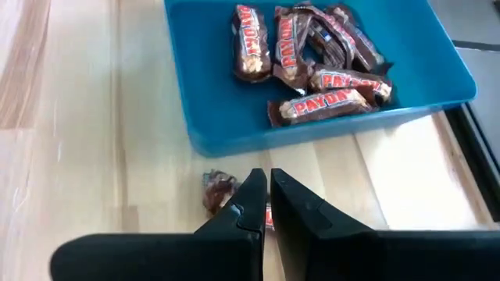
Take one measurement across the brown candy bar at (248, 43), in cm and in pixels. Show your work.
Physical span ≈ 3.0 cm
Endpoints: (233, 44), (266, 42)
Apparent span = √((266 - 233)² + (44 - 42)²) = 33 px
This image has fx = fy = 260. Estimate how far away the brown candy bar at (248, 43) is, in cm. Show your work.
Depth = focal length × physical span / apparent span = 260 × 3.0 / 33 = 23.6 cm
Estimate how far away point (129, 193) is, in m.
0.184
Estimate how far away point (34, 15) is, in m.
0.213
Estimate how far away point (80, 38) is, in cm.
21.7
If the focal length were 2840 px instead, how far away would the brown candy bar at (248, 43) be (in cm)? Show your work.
Depth = focal length × physical span / apparent span = 2840 × 3.0 / 33 = 258.2 cm
